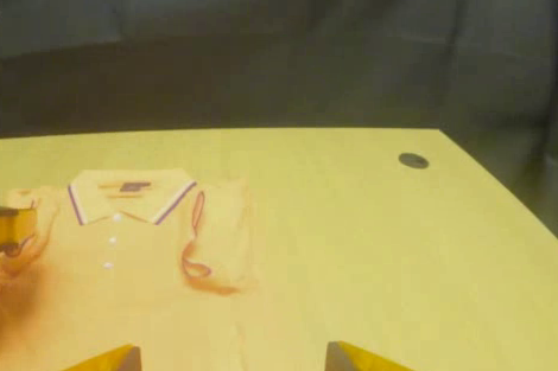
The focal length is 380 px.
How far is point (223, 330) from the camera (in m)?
0.306
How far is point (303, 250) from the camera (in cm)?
39.8
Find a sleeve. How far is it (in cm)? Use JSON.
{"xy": [216, 224], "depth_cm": 40.9}
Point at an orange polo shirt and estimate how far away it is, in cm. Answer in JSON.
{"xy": [132, 272], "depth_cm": 36.3}
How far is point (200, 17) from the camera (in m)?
0.581
